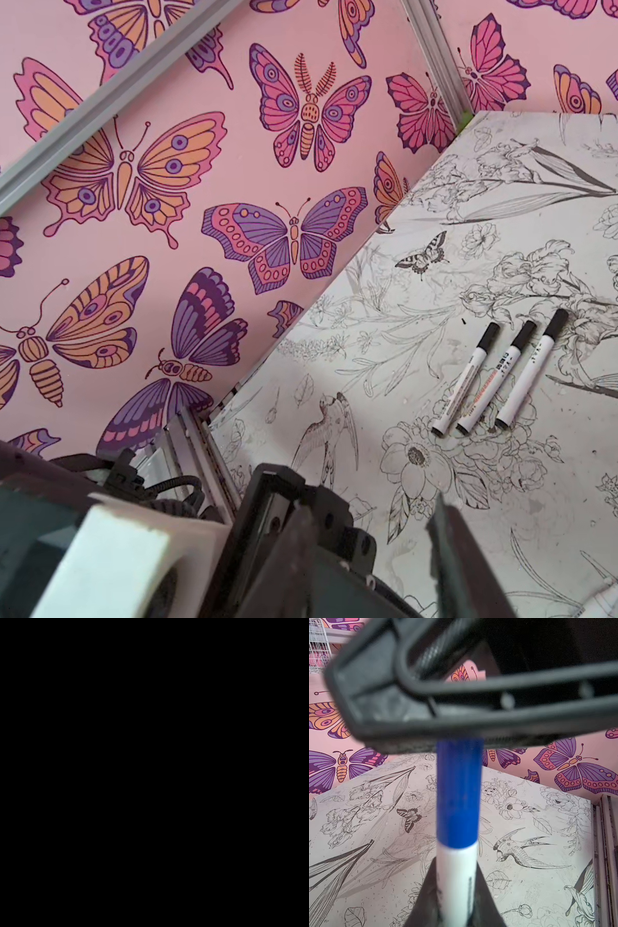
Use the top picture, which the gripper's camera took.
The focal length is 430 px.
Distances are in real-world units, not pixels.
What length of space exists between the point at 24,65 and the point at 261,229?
1.115 feet

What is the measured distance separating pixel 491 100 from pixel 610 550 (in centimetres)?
69.1

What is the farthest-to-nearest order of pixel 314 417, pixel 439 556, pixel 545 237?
1. pixel 314 417
2. pixel 545 237
3. pixel 439 556

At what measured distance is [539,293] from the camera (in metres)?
0.468

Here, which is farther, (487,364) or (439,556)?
(487,364)

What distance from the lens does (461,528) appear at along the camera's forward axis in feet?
0.272

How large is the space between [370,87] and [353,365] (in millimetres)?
451

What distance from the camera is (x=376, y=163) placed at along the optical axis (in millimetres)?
775

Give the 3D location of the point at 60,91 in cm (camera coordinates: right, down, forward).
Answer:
(-29.5, -24.8, 56.3)

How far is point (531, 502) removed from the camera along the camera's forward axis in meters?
0.361

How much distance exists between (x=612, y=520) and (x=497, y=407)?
0.438 feet

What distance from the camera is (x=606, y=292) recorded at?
1.364 feet

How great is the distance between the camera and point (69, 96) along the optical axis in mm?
567

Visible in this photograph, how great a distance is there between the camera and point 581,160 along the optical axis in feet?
1.755

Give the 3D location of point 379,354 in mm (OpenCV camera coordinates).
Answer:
(97, 55, 571)

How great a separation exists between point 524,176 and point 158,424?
0.685 m

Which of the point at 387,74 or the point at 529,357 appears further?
the point at 387,74

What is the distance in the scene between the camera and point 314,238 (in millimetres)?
770

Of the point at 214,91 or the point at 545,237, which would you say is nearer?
the point at 545,237

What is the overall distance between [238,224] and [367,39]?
358 mm

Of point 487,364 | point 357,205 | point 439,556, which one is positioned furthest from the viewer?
point 357,205

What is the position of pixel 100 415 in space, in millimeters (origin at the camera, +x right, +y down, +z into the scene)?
(-307, 147, 720)

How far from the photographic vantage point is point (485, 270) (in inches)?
21.20
